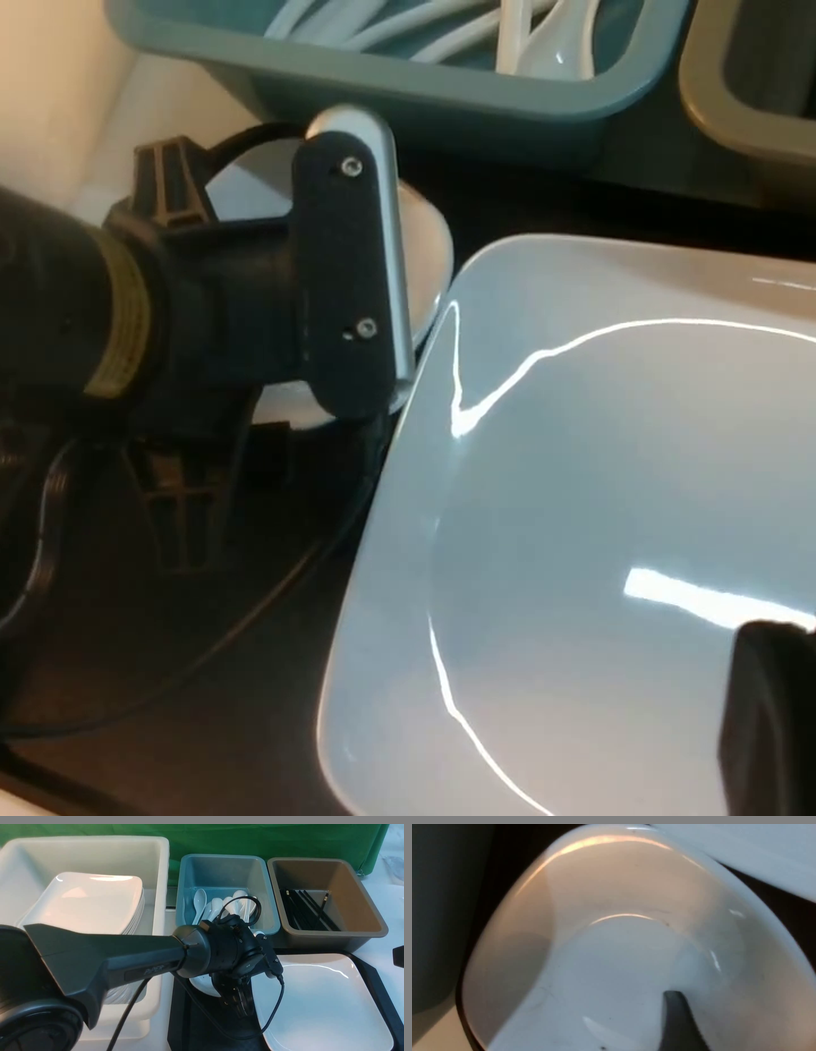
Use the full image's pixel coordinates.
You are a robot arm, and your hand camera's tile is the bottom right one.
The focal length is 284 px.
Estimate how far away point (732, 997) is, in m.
0.124
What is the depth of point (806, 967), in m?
0.106
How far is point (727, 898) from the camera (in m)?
0.112
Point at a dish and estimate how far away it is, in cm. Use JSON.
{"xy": [614, 950], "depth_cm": 13.6}
